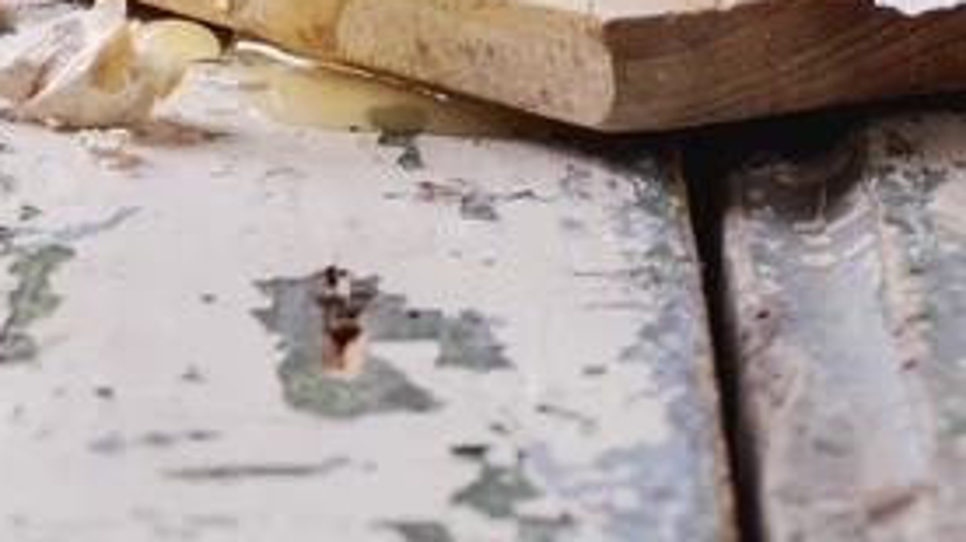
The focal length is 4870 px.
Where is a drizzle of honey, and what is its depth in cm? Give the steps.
Location: (362, 99)
Endpoints: (229, 71), (540, 127)
Span in pixels = √((540 − 229)² + (127 − 71)²) = 316 px
True span ≈ 3.5 cm
Depth = focal length × true span ÷ span in pixels = 4870 × 3.5 ÷ 316 = 53.9 cm
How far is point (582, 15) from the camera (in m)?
0.522
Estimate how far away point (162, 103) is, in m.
0.536
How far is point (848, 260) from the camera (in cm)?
50.9
